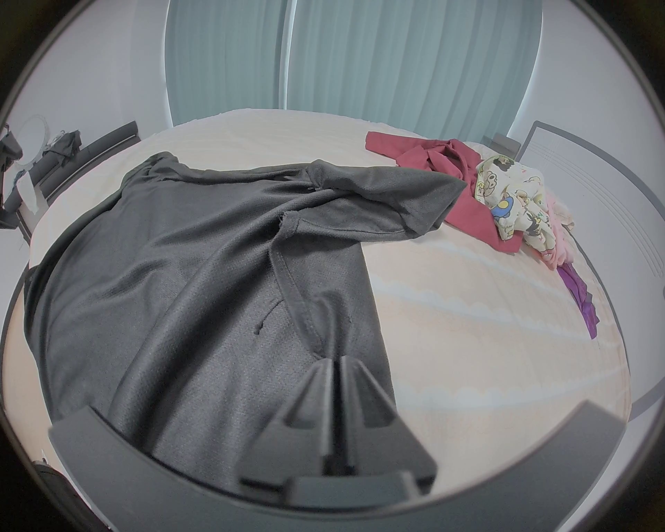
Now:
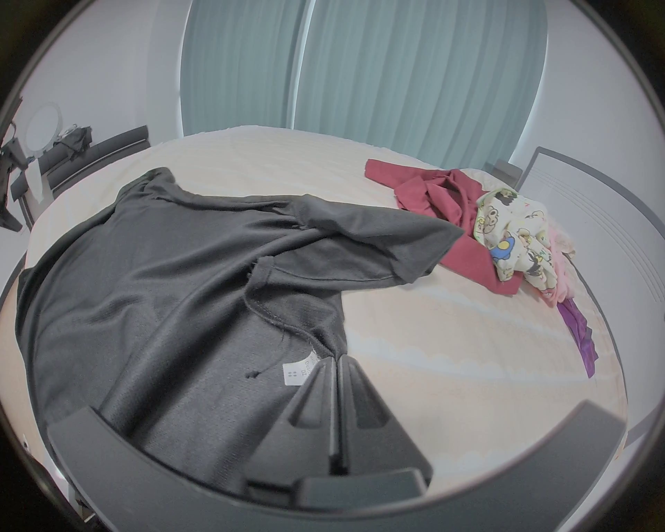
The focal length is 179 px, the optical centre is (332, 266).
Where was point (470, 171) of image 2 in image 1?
[468, 143]
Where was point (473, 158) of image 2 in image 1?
[471, 132]
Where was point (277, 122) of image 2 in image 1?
[269, 107]
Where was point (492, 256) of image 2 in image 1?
[493, 215]
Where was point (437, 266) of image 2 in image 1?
[444, 223]
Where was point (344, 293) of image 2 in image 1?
[363, 244]
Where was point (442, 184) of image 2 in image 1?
[442, 151]
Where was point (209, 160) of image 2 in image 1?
[208, 142]
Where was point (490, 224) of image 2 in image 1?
[490, 187]
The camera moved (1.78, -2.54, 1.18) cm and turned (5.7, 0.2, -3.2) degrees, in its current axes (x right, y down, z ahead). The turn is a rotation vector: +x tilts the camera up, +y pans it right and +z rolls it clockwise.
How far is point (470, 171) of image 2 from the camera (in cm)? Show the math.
Match in image 1: (468, 143)
Lens distortion: too large to triangulate
Depth by eye ≈ 82.3 cm
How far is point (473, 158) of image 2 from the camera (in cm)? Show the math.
Match in image 1: (471, 132)
Lens distortion: too large to triangulate
Depth by eye ≈ 106.7 cm
